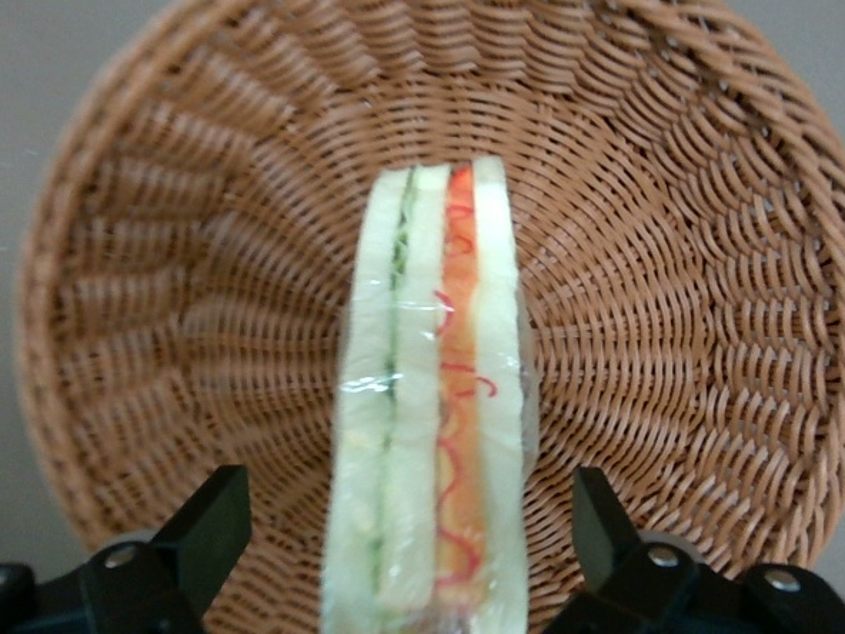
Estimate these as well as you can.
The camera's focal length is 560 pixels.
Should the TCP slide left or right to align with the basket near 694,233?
right
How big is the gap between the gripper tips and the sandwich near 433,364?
40 mm
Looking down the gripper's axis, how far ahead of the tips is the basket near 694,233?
65 mm
